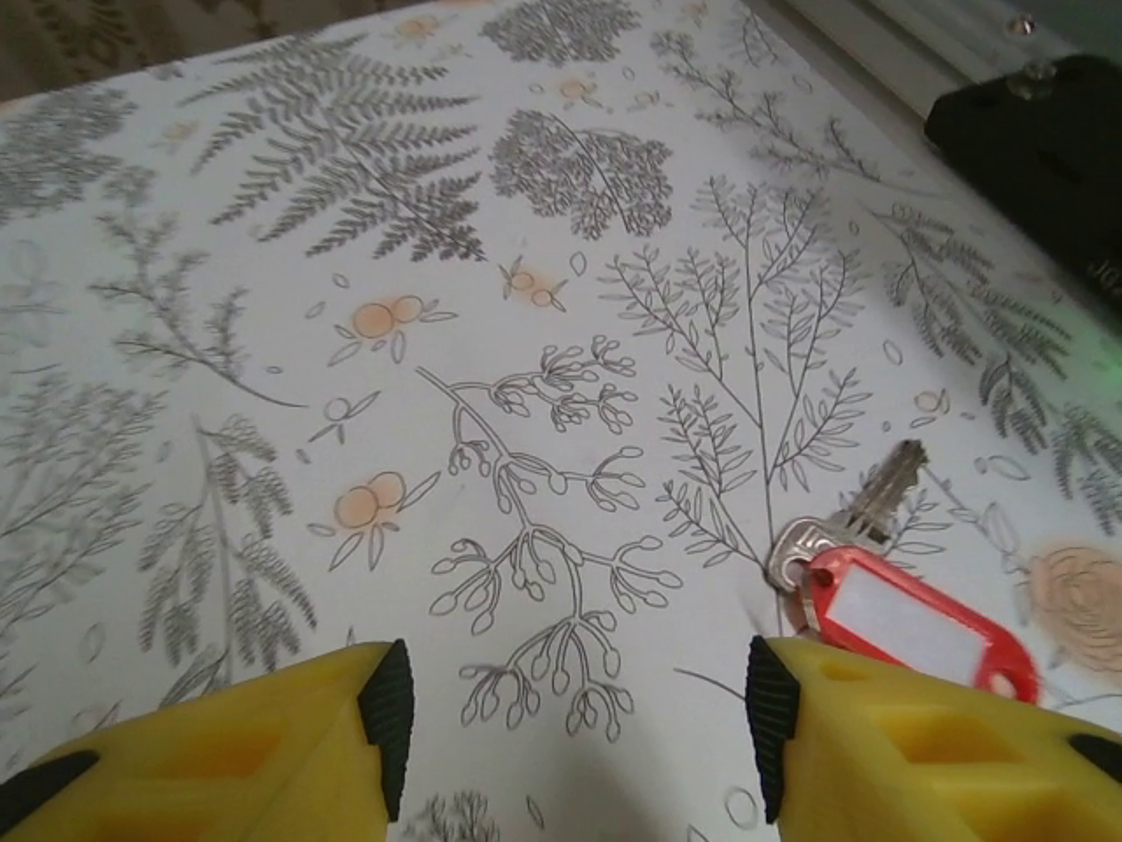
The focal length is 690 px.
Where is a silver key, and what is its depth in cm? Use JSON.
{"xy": [863, 525], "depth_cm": 15.4}
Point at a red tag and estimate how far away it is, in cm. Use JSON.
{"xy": [870, 609], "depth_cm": 14.1}
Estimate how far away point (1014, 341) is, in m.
0.181
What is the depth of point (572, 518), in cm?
15.8
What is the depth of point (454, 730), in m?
0.134
